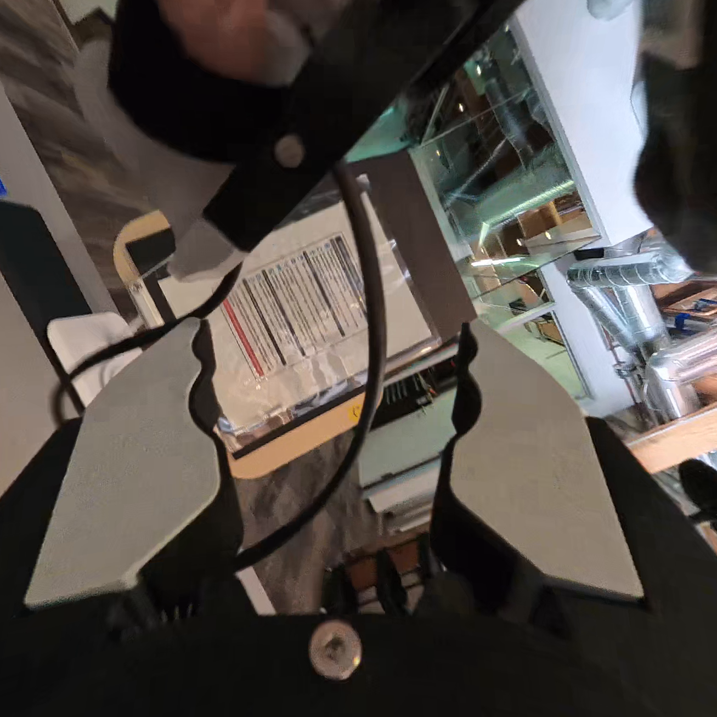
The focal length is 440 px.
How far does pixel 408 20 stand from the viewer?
0.066 meters

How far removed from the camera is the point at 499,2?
0.068 metres

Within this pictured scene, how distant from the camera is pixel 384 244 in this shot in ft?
1.865

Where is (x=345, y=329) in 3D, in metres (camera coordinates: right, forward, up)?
(-0.020, 0.565, 0.040)

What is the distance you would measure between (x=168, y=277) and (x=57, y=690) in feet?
1.691

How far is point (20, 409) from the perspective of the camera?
44.7 centimetres

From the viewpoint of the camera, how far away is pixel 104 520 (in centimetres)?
6.8

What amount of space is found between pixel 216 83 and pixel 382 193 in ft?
1.784

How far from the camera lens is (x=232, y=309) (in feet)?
1.743

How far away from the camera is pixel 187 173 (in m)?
0.109

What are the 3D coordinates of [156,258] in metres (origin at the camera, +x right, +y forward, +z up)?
(-0.239, 0.503, 0.119)

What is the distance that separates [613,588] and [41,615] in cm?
7.6

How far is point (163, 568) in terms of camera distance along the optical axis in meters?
0.064

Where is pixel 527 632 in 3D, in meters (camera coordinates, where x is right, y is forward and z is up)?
(0.020, 0.054, -0.032)

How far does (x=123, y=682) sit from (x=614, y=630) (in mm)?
58

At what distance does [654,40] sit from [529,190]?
4.852 metres

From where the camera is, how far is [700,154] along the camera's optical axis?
0.288ft
